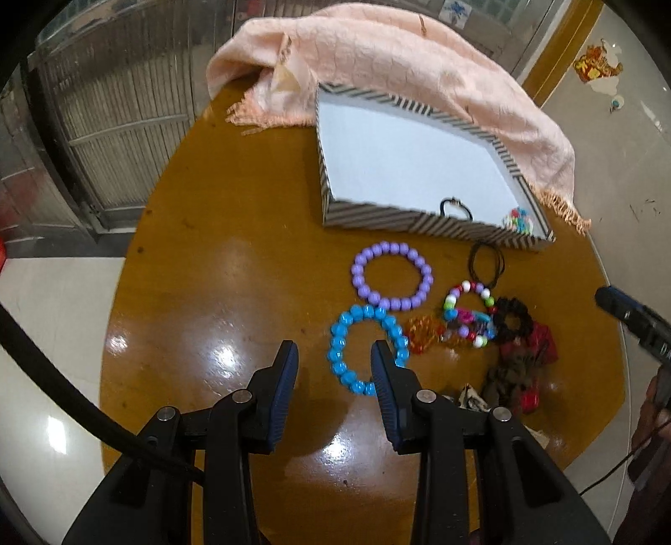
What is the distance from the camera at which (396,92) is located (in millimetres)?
324

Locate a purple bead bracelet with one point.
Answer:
(391, 276)

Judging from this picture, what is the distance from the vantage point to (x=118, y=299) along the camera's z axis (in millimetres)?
153

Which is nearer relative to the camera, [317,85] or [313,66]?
[317,85]

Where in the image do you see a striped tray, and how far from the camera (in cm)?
(377, 216), 20.6 cm

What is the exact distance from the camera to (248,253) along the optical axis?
7.66 inches

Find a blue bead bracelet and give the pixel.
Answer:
(364, 348)

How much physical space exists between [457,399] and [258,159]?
296 mm

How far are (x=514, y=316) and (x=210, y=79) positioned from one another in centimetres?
58.0

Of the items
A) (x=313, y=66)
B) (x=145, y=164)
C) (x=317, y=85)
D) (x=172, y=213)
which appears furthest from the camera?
(x=145, y=164)

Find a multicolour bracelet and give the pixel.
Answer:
[467, 314]

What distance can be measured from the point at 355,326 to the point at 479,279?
144 mm

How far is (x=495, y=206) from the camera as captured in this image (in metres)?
0.301

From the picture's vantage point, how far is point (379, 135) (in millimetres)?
295

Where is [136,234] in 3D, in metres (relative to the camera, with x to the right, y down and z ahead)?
(-0.179, -0.043, 0.178)

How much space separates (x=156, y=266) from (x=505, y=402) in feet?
1.033

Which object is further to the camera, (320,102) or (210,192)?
(320,102)

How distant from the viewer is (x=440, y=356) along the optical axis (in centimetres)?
19.2

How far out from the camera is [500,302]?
21.8 centimetres

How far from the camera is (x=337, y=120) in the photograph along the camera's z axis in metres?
0.289

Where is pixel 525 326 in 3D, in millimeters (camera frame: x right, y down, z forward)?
(200, 48, 215)
